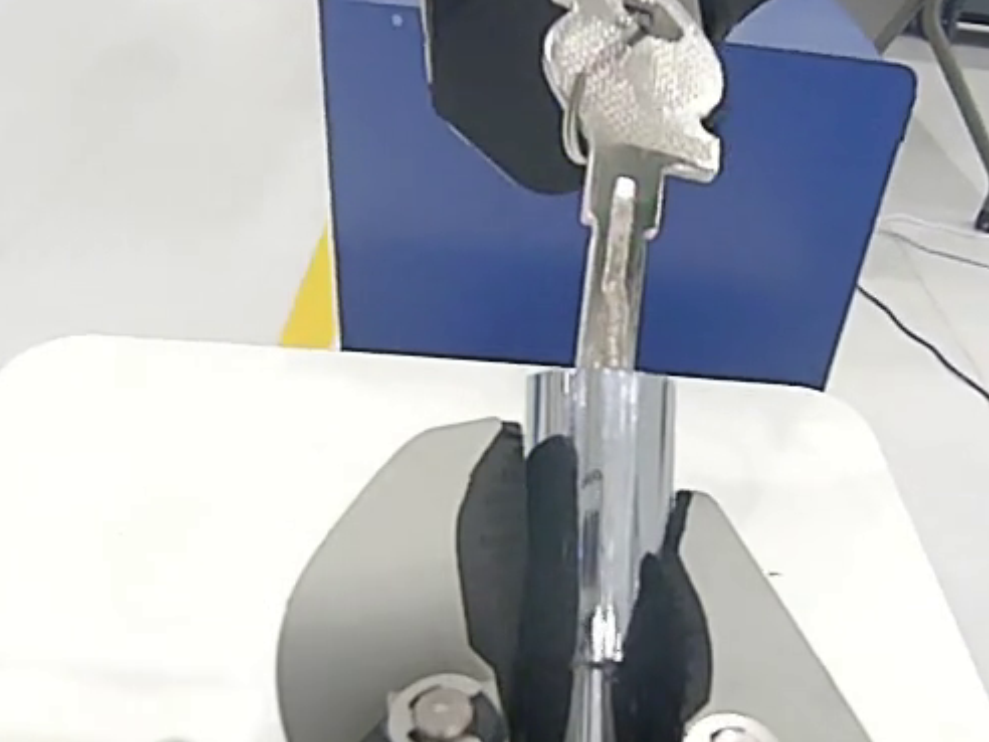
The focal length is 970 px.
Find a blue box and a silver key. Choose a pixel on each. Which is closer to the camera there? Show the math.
Blue box: at (449, 264), depth: about 72.7 cm
Silver key: at (626, 65), depth: about 11.8 cm
Compare the depths: 11.8 < 72.7
Closer: silver key
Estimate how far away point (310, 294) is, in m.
1.867
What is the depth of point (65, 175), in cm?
212.7
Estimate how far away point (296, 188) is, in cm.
219.9
